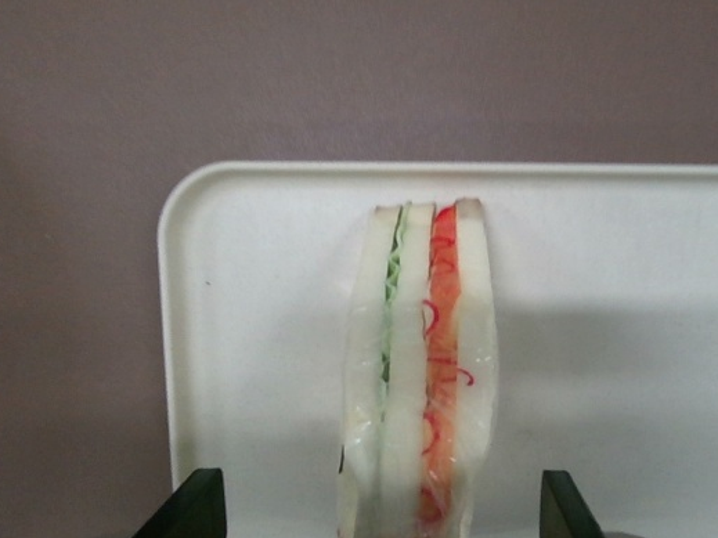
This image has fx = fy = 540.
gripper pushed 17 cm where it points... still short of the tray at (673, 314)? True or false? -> False.
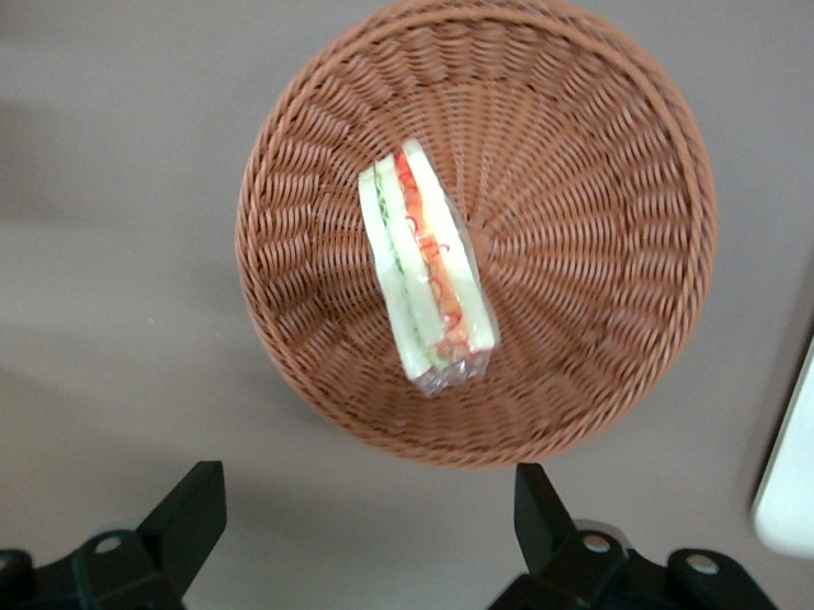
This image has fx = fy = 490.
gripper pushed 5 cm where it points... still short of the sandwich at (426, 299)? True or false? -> True.
